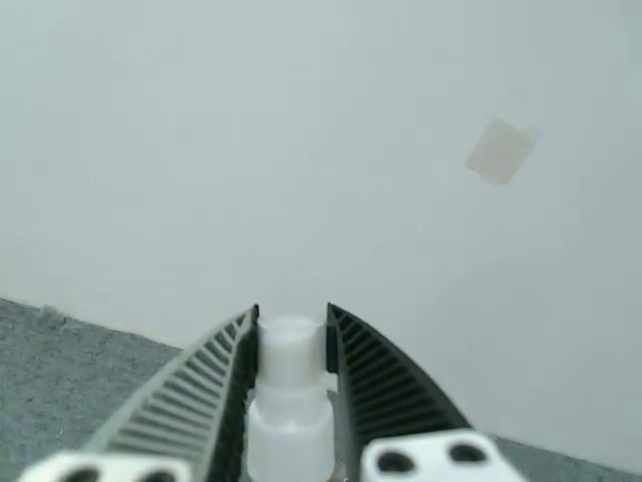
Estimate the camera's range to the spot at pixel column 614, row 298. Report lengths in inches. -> ~19.6 in.
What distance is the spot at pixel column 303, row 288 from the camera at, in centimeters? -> ~51.6 cm.
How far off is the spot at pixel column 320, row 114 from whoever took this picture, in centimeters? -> ~42.9 cm.
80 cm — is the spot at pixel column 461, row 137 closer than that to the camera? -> Yes.
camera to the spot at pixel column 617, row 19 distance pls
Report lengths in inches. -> ~14.9 in.
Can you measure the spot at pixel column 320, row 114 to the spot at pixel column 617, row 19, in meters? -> ~0.263 m.
